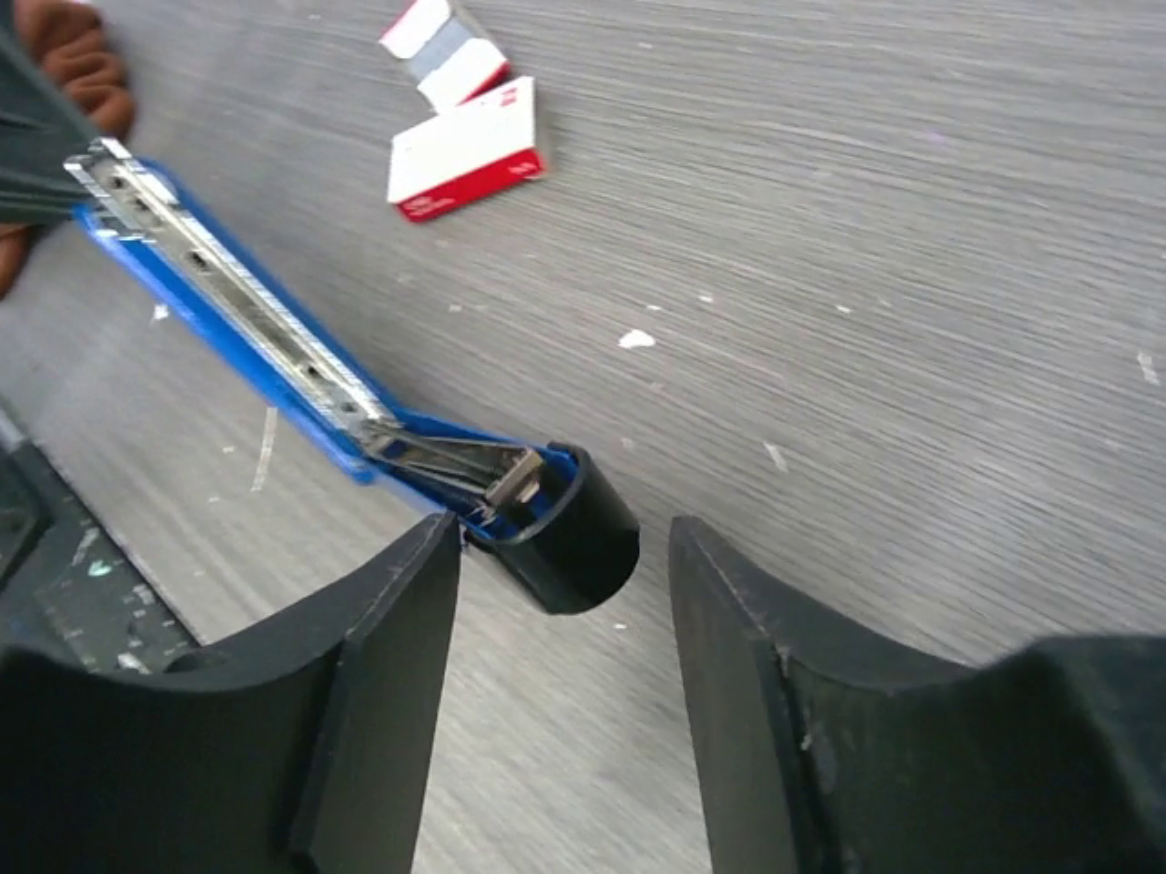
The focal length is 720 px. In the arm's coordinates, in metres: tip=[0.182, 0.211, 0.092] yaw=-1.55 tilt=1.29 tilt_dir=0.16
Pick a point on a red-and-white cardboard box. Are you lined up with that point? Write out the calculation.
Red-and-white cardboard box: pixel (483, 146)
Spot straight below the gripper: (570, 534)
Gap right in the image ~ -0.062 m
Gap up in the image ~ 0.178 m
Image right, in the arm's axes = (cos(yaw), sin(yaw)) = (cos(-1.55), sin(-1.55)) = (0.021, -1.000)
Image up, in the arm's axes = (-sin(yaw), cos(yaw)) = (1.000, 0.021)
Move = gap right * image right + gap up * image up = -0.062 * (0.021, -1.000) + 0.178 * (1.000, 0.021) = (0.177, 0.066) m
Target = tip + move = (0.182, 0.211) + (0.177, 0.066) = (0.359, 0.277) m
Length of the move = sqrt(0.177**2 + 0.066**2) = 0.189 m
Lined up (within 0.02 m)? 0.189 >= 0.02, so no
